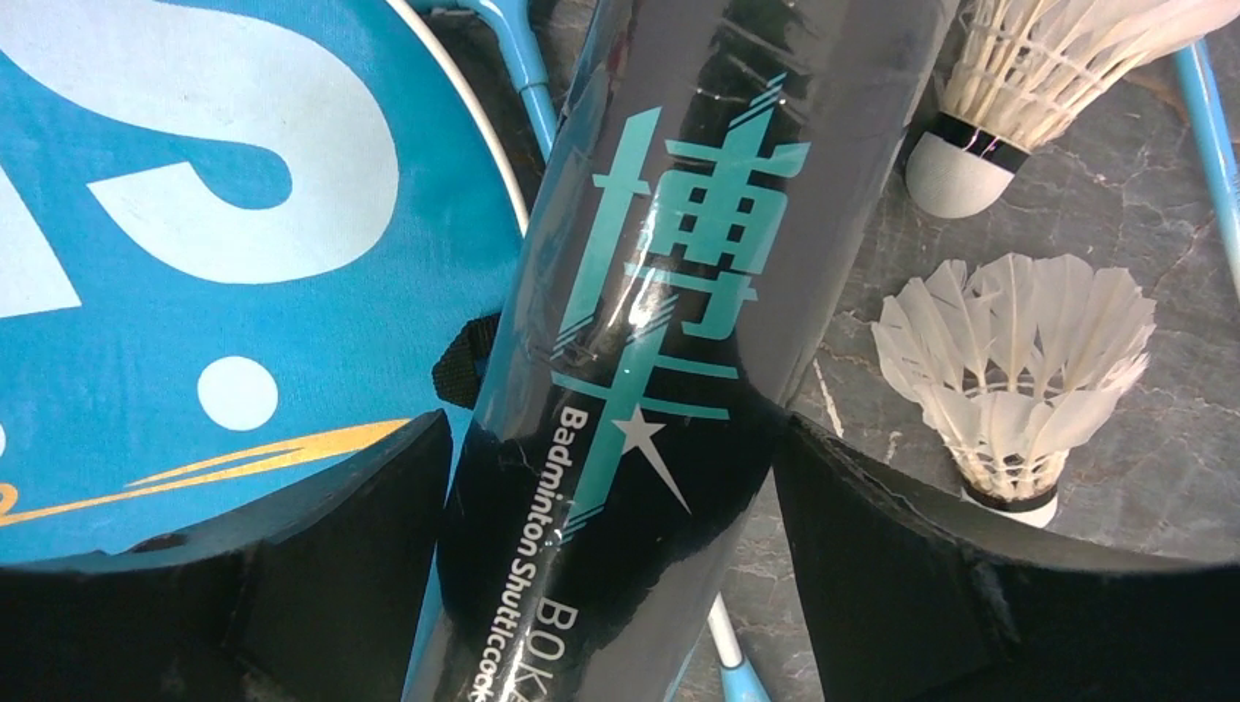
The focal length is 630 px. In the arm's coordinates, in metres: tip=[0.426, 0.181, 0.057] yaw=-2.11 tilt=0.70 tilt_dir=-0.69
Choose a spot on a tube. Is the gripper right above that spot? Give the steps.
Tube: at (658, 293)
Spot straight below the gripper: (610, 424)
Error right in the image ≈ 0.004 m
Error up in the image ≈ 0.034 m
Image right, in the arm's axes = (cos(yaw), sin(yaw)) = (cos(-2.11), sin(-2.11)) = (-0.513, -0.858)
Image up, in the arm's axes = (-sin(yaw), cos(yaw)) = (0.858, -0.513)
Move = error right * image right + error up * image up = 0.004 * (-0.513, -0.858) + 0.034 * (0.858, -0.513) = (0.027, -0.021) m
Goal = tip + move = (0.426, 0.181) + (0.027, -0.021) = (0.453, 0.160) m
Distance to move = sqrt(0.027^2 + (-0.021)^2) = 0.034 m
Lined up (within 0.02 m)? 0.034 >= 0.02, so no
